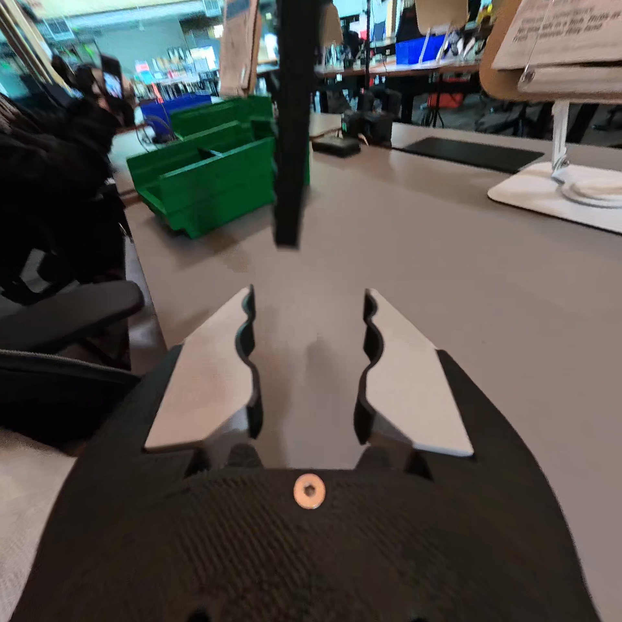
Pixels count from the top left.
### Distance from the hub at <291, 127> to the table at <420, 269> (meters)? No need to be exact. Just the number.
0.25

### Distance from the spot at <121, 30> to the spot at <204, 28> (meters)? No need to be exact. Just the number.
1.36

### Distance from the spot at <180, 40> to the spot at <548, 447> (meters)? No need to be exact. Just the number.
7.16

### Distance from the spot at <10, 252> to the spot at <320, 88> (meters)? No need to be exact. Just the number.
2.70

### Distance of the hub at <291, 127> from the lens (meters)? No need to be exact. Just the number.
0.09

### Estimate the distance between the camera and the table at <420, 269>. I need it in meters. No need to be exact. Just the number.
0.31

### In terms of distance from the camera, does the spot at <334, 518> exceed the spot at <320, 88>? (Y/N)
N.

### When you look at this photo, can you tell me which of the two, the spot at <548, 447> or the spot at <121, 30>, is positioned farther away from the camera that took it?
spot at <121, 30>

